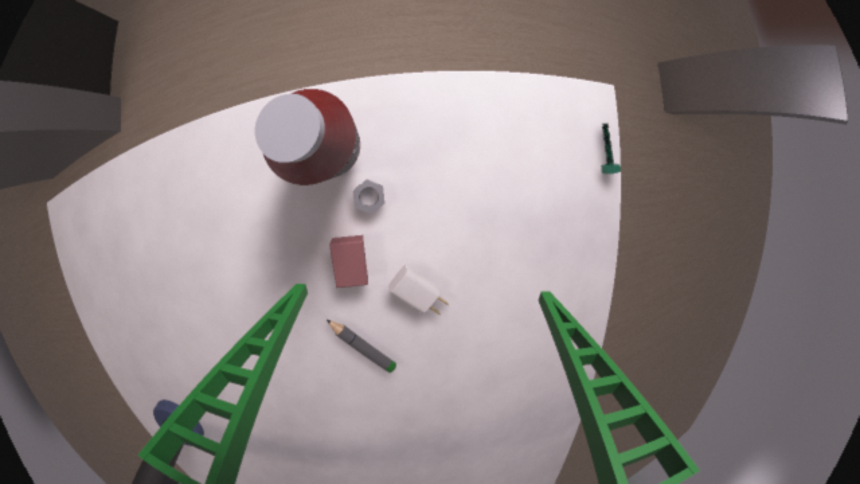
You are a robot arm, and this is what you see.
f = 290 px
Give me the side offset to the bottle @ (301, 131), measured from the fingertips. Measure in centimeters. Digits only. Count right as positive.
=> -5.1
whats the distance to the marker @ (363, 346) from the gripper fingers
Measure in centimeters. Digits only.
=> 18.6
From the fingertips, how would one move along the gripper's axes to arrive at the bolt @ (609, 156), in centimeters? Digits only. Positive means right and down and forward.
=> 20.5, -2.5, 19.3
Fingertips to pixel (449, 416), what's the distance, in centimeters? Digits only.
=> 31.1
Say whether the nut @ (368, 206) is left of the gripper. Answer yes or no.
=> yes
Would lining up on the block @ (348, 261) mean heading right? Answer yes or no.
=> no
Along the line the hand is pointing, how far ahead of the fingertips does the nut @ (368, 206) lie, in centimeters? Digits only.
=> 13.3
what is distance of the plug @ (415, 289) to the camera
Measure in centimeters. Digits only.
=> 25.6
